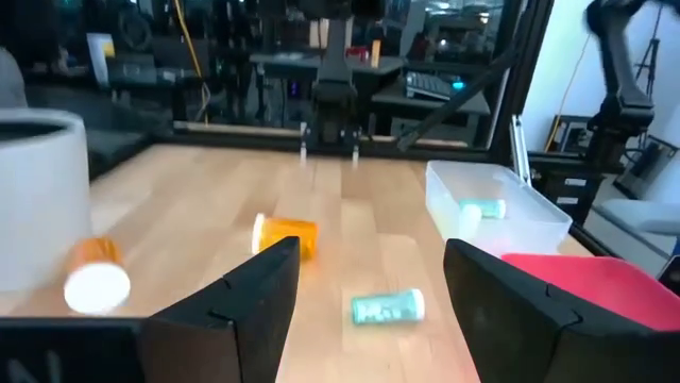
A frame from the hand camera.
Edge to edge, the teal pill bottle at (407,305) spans 2.4 cm.
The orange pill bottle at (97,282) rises 4.6 cm from the work surface.
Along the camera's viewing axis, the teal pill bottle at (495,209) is 48.9 cm out.
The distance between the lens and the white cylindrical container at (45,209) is 29.6 cm.
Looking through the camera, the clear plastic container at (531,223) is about 36.5 cm away.
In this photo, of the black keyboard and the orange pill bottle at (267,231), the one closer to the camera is the orange pill bottle.
